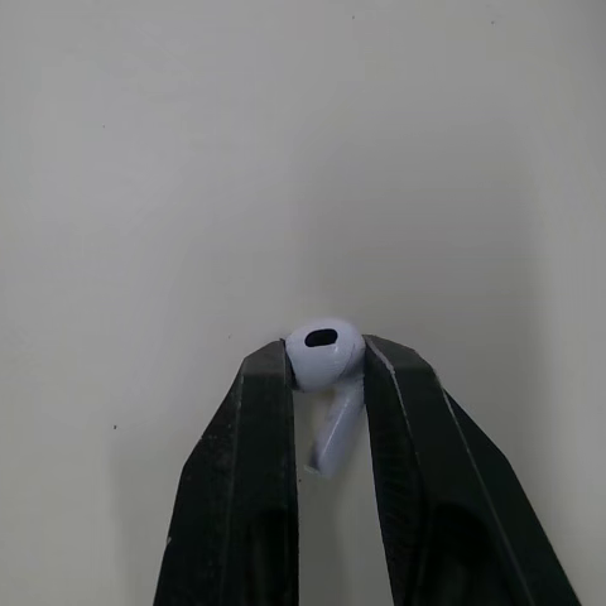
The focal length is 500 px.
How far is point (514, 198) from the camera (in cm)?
10.9
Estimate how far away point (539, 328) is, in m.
0.108
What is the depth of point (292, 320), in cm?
10.4
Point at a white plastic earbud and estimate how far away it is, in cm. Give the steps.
Pixel: (327, 347)
Edge pixels: (320, 321), (345, 452)
Apparent size = sqrt((345 - 320)^2 + (452 - 321)^2) = 133 px
Physical size ≈ 2.6 cm
Distance from the camera = focal length * physical size / apparent size = 500 * 2.6 / 133 = 9.8 cm
